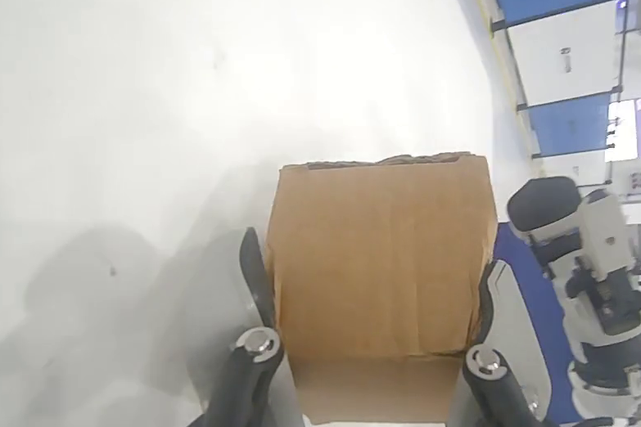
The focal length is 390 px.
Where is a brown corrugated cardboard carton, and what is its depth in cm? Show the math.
Pixel: (379, 256)
Edge pixels: (380, 162), (382, 420)
Size in the image = sqrt((382 - 380)**2 + (420 - 162)**2) = 258 px
Physical size ~ 8.8 cm
Depth = focal length * physical size / size in the image = 390 * 8.8 / 258 = 13.3 cm
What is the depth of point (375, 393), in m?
0.124
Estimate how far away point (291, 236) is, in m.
0.125
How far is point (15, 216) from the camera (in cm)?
10.1
